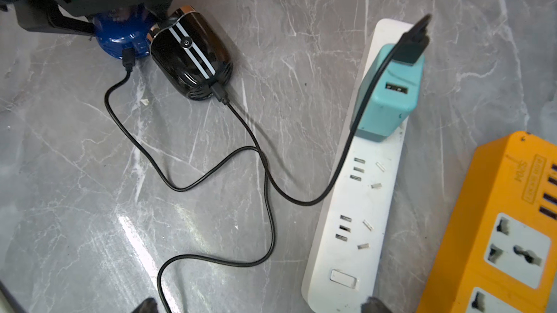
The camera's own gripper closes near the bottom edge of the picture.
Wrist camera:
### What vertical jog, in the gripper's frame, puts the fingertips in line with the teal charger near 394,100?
up: 6.2 centimetres

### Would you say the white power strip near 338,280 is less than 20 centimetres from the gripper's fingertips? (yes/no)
yes

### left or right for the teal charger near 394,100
right

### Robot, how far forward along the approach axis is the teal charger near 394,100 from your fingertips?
7.6 centimetres

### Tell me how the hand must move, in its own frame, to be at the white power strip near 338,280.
right: 5.0 centimetres; down: 4.2 centimetres; forward: 5.0 centimetres

